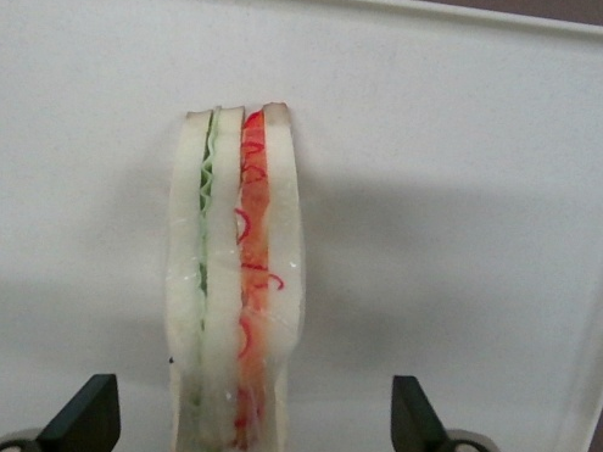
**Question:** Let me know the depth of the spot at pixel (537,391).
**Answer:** Around 10.7 in.

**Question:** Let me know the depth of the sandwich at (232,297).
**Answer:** Around 6.2 in.

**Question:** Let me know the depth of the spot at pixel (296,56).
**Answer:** Around 8.4 in.

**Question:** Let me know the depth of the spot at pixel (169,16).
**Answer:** Around 8.1 in.

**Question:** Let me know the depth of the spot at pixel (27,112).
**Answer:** Around 8.3 in.

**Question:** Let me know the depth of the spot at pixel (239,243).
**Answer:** Around 6.5 in.

